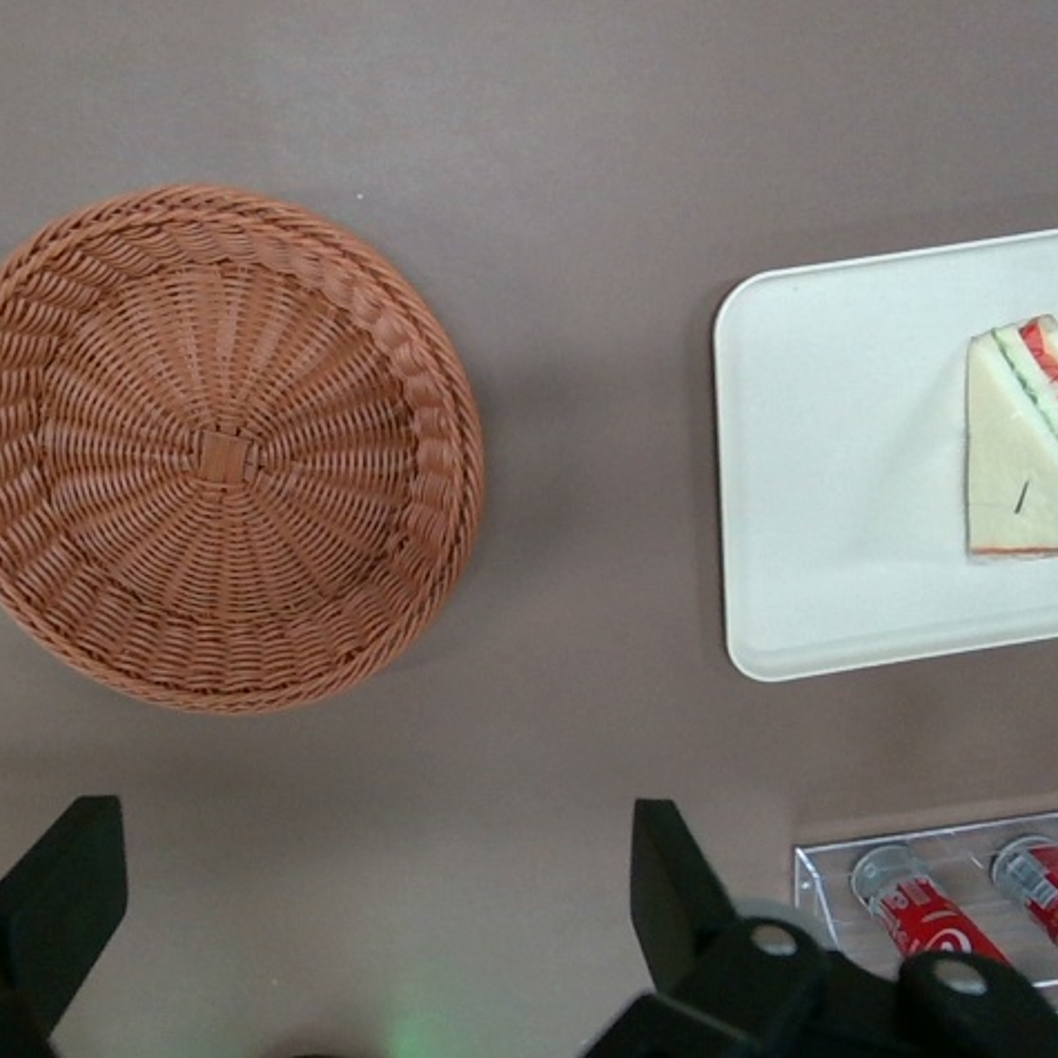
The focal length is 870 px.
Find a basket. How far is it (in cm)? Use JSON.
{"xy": [212, 444], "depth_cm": 49.8}
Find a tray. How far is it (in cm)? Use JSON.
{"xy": [851, 573], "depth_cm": 56.3}
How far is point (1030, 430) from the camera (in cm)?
48.3
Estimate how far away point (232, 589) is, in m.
0.532
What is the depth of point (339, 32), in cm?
44.9
